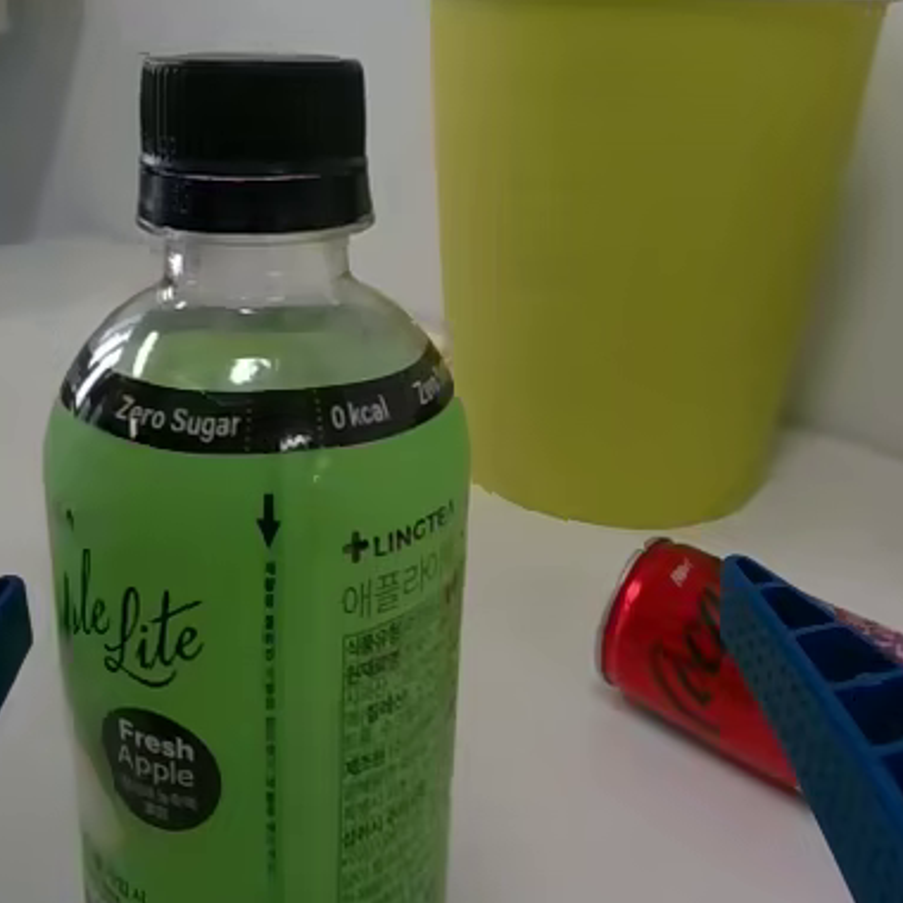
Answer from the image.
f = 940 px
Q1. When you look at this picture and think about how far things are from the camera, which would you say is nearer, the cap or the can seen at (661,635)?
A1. the cap

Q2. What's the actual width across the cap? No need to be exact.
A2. approximately 3 centimetres

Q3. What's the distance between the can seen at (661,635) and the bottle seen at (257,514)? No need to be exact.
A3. approximately 21 centimetres

